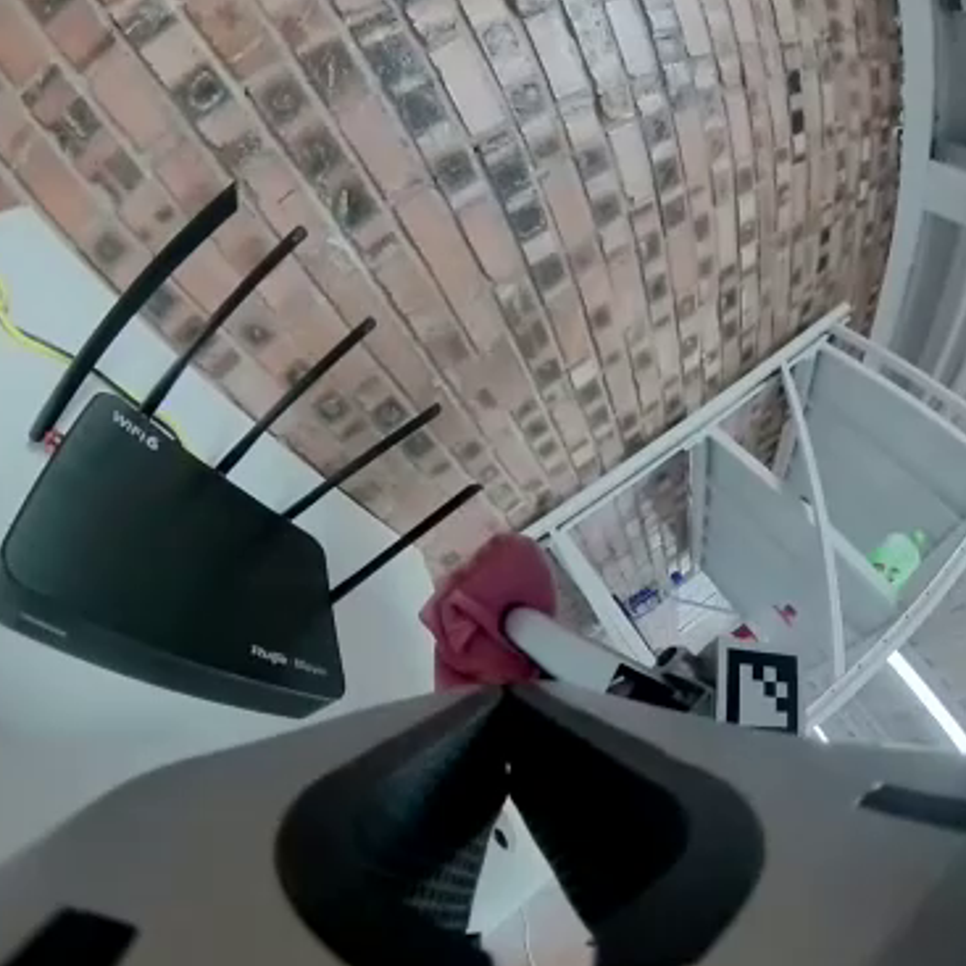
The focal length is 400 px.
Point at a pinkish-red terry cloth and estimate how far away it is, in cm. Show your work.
Pixel: (511, 575)
Edges: (424, 625), (555, 599)
Size in the image = sqrt((555 - 424)^2 + (625 - 599)^2) = 134 px
Physical size ≈ 8.8 cm
Distance from the camera = focal length * physical size / size in the image = 400 * 8.8 / 134 = 26.3 cm
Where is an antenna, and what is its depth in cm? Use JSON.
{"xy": [225, 206], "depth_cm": 16.2}
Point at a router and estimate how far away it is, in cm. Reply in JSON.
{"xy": [225, 598], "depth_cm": 23.6}
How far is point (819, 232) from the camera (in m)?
0.716
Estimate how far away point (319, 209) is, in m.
0.379
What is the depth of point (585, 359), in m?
0.687
